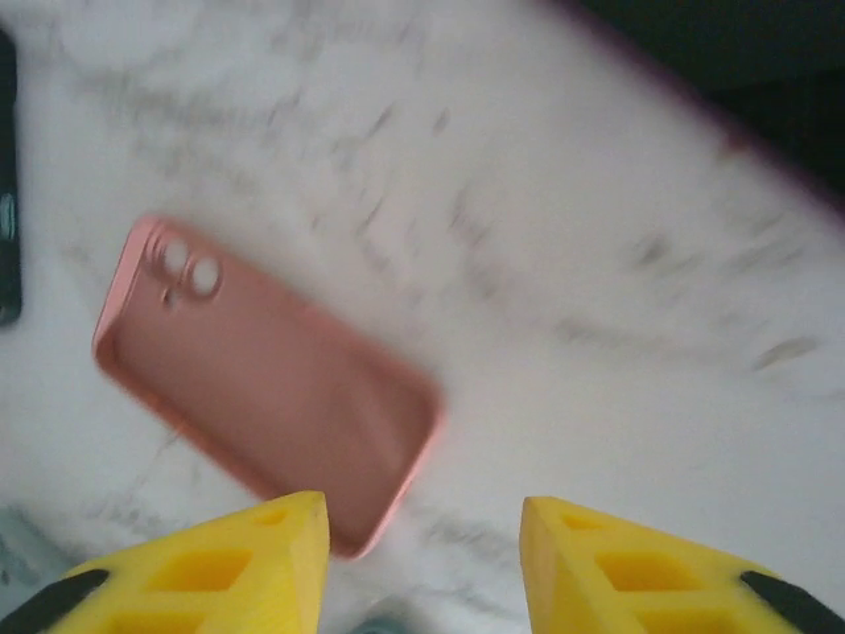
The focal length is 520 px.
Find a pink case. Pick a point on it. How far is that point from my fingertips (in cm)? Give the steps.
Where the fingertips would meet: at (425, 521), depth ≈ 9.3 cm
Pink case: at (266, 383), depth ≈ 20.3 cm
Forward = object depth - fingertip depth = 20.3 - 9.3 = 11.0 cm
Right of the fingertips ≈ -6.2 cm
Down from the fingertips ≈ -1.2 cm
Distance = sqrt(forward^2 + right^2 + down^2) = sqrt(11.0^2 + (-6.2)^2 + (-1.2)^2) = 12.7 cm
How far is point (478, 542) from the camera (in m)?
0.18
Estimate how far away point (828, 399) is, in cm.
14.3
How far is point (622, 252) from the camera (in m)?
0.16
